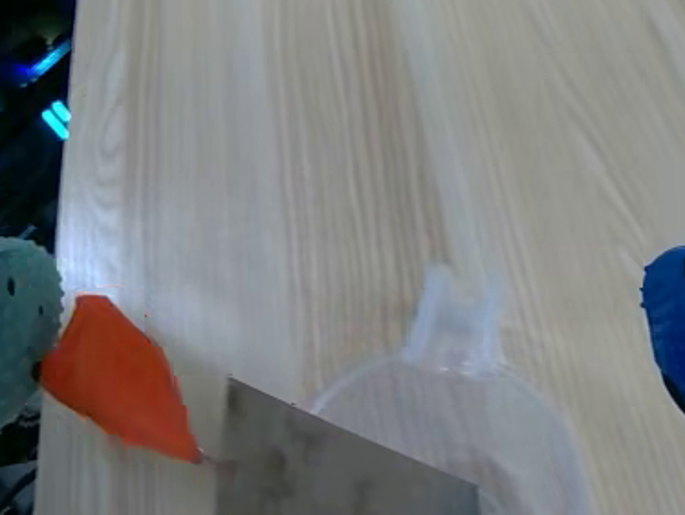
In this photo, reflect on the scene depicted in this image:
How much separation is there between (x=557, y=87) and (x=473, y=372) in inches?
6.64

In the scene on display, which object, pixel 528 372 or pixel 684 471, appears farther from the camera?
pixel 528 372

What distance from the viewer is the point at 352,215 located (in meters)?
0.364

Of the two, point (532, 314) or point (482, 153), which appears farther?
point (482, 153)

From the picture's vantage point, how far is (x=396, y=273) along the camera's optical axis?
1.122 ft

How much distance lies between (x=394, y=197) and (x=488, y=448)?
0.135m

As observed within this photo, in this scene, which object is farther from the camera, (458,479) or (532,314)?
(532,314)

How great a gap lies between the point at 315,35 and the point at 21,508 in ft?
1.288

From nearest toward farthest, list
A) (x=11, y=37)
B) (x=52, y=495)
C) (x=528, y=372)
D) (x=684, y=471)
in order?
(x=684, y=471) < (x=528, y=372) < (x=52, y=495) < (x=11, y=37)

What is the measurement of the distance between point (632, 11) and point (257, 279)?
0.259 m

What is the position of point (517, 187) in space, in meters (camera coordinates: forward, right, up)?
(0.352, 0.088, 0.035)

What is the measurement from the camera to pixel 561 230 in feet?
1.101

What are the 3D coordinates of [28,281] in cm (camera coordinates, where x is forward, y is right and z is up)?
(10.8, -4.5, -0.3)

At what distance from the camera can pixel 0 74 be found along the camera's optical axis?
0.887 m

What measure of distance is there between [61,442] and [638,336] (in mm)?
263

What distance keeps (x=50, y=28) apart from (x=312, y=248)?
70.2 centimetres

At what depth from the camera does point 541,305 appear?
31.9 cm

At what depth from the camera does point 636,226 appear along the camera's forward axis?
32.8 cm

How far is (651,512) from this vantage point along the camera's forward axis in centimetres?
26.8

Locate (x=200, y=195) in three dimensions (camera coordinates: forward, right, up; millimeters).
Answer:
(392, -74, 33)

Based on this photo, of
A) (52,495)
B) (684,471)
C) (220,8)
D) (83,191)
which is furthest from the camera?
(220,8)

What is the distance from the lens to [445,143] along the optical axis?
374 millimetres

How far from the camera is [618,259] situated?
0.322 metres
